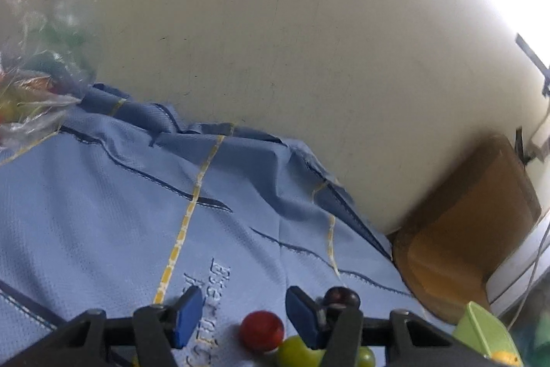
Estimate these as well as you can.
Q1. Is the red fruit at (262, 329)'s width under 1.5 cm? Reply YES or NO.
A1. NO

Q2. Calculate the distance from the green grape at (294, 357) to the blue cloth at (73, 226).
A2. around 15.3 cm

